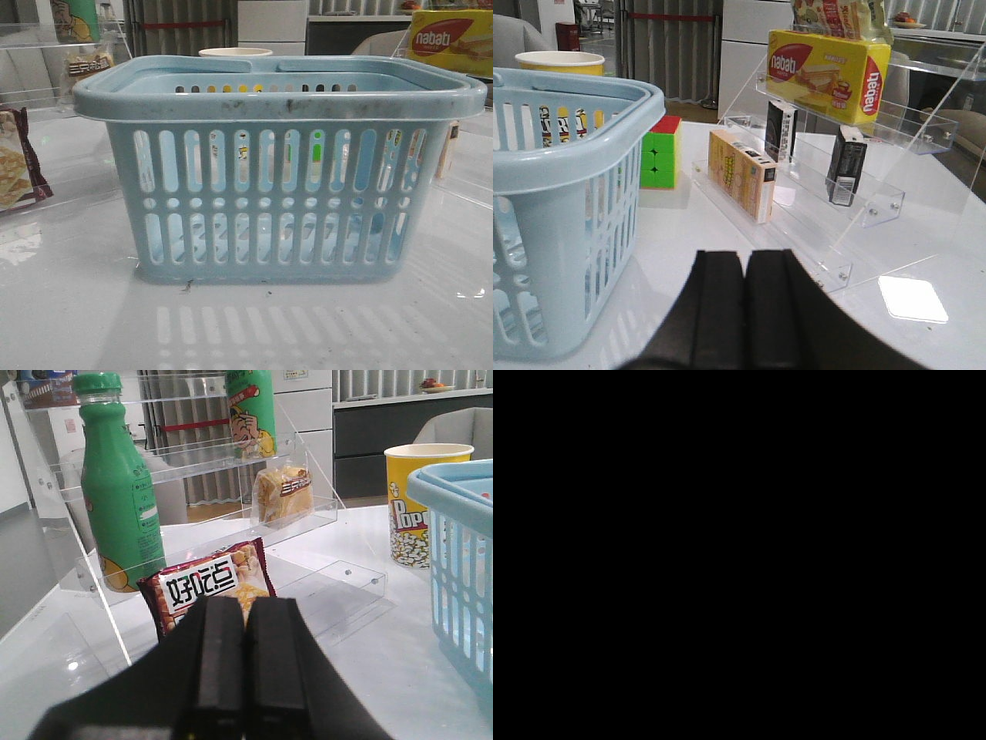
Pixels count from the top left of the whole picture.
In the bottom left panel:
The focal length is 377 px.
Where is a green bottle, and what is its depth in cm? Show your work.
Pixel: (119, 501)
Edges: (81, 488), (149, 473)
Size in pixels = √((149 − 81)² + (488 − 473)²) = 70 px
True size ≈ 6.4 cm
Depth = focal length × true size ÷ size in pixels = 377 × 6.4 ÷ 70 = 34.5 cm
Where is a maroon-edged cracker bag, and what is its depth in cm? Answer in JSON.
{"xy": [212, 586], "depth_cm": 37.5}
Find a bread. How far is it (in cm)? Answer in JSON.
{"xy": [284, 494], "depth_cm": 48.7}
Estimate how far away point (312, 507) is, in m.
0.53
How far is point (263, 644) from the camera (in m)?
0.09
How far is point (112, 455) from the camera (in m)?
0.35
